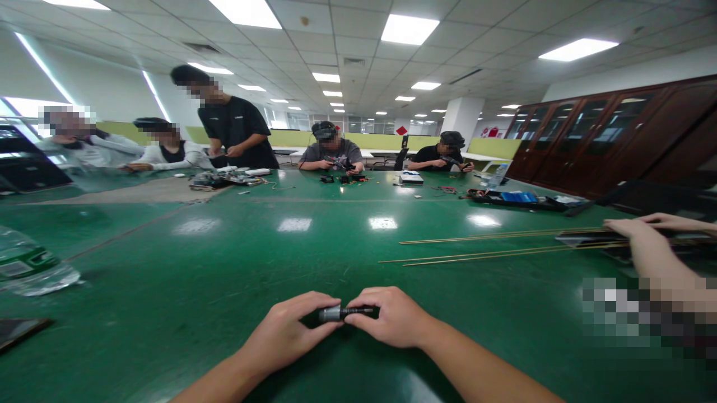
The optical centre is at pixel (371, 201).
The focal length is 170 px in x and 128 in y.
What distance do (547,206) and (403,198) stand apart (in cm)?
72.6

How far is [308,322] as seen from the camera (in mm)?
259

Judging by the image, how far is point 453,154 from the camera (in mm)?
1537

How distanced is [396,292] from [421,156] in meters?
1.703

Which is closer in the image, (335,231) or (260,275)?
(260,275)

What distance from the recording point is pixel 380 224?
65.5 centimetres

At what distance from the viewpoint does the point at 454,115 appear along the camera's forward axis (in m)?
5.522

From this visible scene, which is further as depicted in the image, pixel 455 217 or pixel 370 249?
pixel 455 217

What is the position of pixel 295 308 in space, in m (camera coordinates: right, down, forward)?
(-0.105, 0.195, 0.240)

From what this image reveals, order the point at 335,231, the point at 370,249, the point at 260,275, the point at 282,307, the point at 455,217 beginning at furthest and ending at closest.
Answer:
1. the point at 455,217
2. the point at 335,231
3. the point at 370,249
4. the point at 260,275
5. the point at 282,307

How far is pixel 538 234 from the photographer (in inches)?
24.96

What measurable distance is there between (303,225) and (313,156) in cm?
118.1

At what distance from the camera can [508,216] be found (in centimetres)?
77.6

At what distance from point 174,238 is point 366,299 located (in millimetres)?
650

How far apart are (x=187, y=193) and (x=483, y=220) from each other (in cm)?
143.5

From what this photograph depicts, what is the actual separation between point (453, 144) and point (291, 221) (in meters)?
1.503

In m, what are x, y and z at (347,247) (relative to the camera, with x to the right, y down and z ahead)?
(-0.074, 0.179, 0.525)

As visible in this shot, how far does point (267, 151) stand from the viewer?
152.5 centimetres

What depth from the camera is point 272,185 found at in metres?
1.077

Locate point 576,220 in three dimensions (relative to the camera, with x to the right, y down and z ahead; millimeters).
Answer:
(920, 106, 781)

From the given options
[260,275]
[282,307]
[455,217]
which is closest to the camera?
[282,307]

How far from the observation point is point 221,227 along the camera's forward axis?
0.601 m
